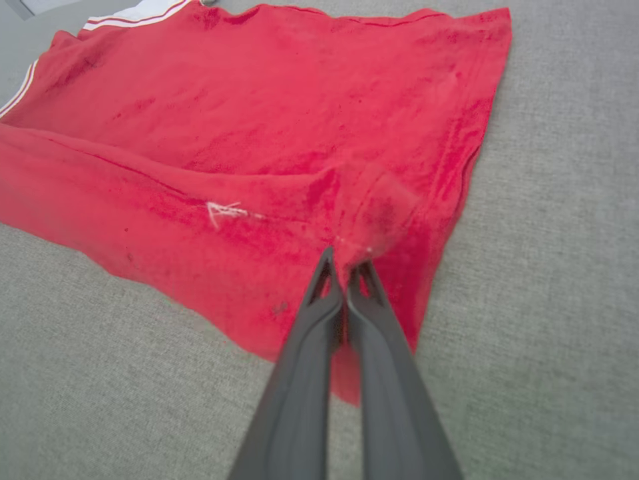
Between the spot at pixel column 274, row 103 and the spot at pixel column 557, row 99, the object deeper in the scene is the spot at pixel column 274, row 103.
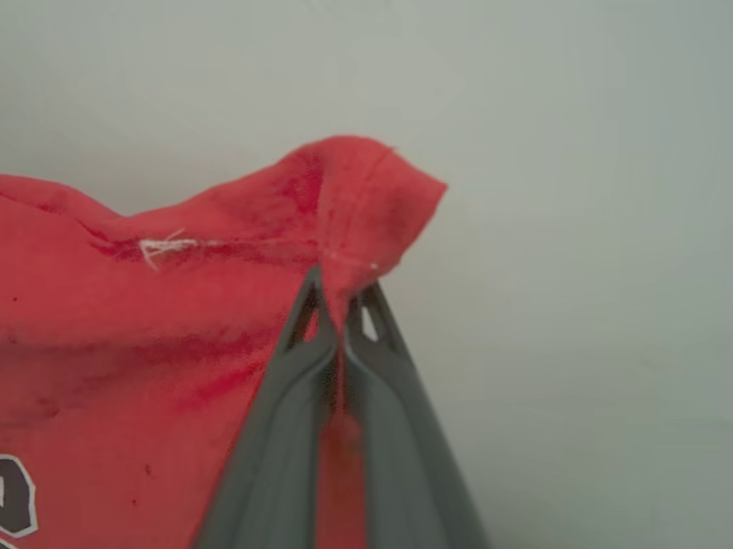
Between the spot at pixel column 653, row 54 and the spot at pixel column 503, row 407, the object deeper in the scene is the spot at pixel column 503, row 407.
